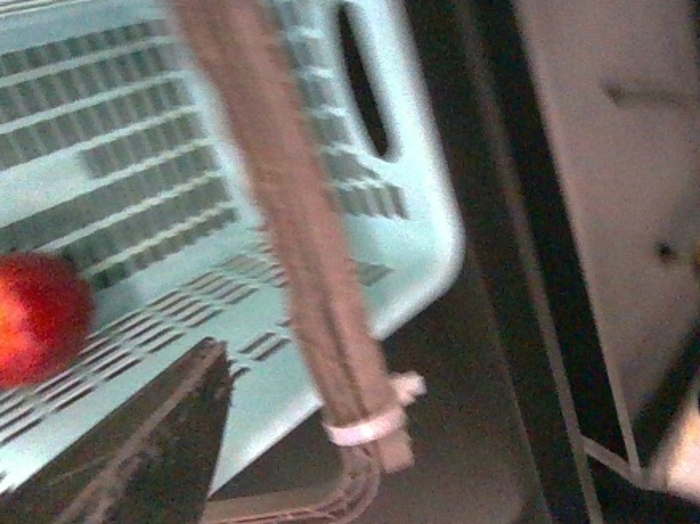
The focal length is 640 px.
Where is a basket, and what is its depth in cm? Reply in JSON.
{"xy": [59, 128], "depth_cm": 42.7}
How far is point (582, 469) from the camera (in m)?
0.812
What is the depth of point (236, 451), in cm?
31.1
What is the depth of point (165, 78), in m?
0.479
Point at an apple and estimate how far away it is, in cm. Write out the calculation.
Location: (13, 312)
Endpoints: (3, 255), (24, 384)
Size in the image = √((24 − 3)² + (384 − 255)²) = 131 px
Real size ≈ 7.9 cm
Distance from the camera = focal length × real size ÷ size in the image = 640 × 7.9 ÷ 131 = 38.6 cm
